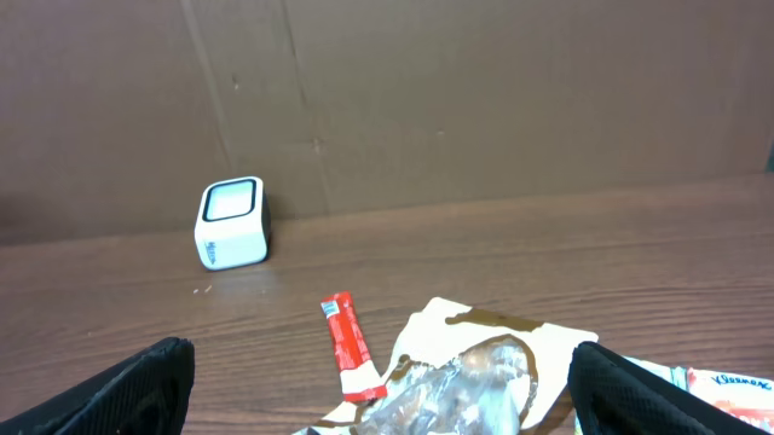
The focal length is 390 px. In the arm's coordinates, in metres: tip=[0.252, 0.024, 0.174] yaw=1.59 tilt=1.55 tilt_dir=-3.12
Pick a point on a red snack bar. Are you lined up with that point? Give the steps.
Red snack bar: pixel (364, 388)
Going straight down, the gripper lands: below the image
Offset right in the image: about -0.041 m
Offset up in the image: about 0.145 m
Image right, in the arm's axes = (cos(yaw), sin(yaw)) = (cos(1.59), sin(1.59)) = (-0.019, 1.000)
Image up, in the arm's axes = (-sin(yaw), cos(yaw)) = (-1.000, -0.019)
Move = offset right * image right + offset up * image up = -0.041 * (-0.019, 1.000) + 0.145 * (-1.000, -0.019) = (-0.144, -0.044) m
New position = tip + move = (0.252, 0.024) + (-0.144, -0.044) = (0.108, -0.020) m
Distance to move = sqrt((-0.144)^2 + (-0.044)^2) = 0.151 m
Lined up (within 0.02 m)? 0.151 >= 0.02, so no
